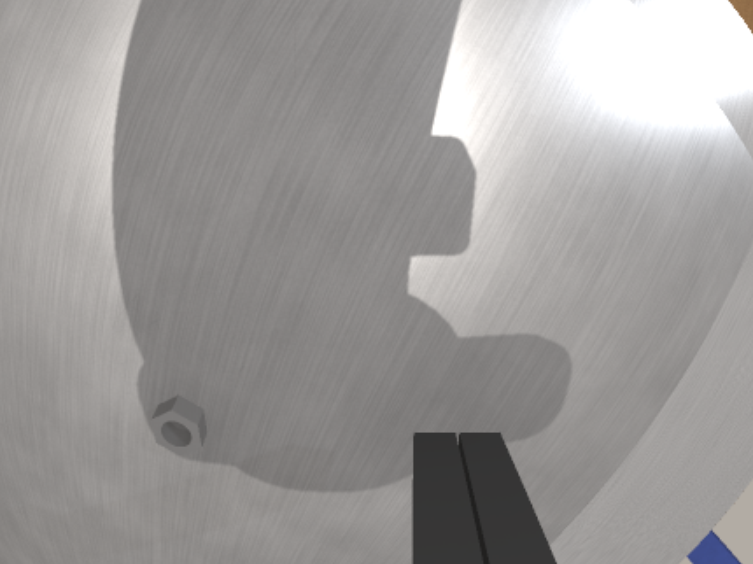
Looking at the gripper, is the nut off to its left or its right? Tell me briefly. Left.
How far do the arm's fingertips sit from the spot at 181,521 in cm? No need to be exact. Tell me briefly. Estimated at 12 cm.
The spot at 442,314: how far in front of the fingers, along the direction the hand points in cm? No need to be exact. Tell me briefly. 2 cm.
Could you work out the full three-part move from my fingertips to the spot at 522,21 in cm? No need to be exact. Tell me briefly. 2 cm to the right, 12 cm up and 1 cm forward in the hand's frame.
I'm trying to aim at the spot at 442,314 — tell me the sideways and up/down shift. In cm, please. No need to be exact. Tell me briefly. 0 cm to the left and 4 cm up should do it.
